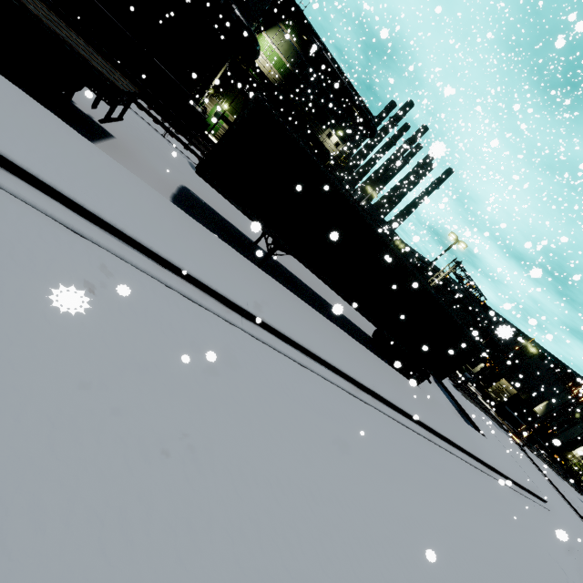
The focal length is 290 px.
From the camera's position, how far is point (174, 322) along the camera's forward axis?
4.62 metres

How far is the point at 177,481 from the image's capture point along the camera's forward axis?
2.94m

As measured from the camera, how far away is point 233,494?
3.29 metres

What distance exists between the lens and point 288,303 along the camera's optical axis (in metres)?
8.59

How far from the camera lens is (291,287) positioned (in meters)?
11.9

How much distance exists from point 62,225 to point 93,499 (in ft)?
12.5

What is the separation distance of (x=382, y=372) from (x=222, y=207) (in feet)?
31.7

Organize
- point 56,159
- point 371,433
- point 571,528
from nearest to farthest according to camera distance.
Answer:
1. point 56,159
2. point 371,433
3. point 571,528

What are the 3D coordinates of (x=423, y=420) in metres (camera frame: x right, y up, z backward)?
(4.62, -4.53, -10.23)

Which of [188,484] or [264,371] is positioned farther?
[264,371]

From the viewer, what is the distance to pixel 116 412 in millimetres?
2980

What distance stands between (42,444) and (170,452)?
3.74 ft

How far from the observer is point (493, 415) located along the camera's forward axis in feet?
112

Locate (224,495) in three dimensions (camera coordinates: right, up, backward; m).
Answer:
(-0.73, -2.23, -3.20)

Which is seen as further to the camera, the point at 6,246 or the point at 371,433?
the point at 371,433

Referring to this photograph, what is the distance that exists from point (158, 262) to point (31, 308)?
7.79ft

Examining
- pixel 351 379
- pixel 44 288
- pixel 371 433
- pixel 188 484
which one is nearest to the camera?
pixel 188 484

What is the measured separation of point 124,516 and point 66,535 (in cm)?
41

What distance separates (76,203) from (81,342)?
8.50 feet

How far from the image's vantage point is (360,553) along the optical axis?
13.3 feet

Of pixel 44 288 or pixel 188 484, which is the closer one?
pixel 188 484

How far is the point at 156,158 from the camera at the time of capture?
430 inches

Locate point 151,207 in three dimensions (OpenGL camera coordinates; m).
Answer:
(-3.10, 1.87, -6.45)
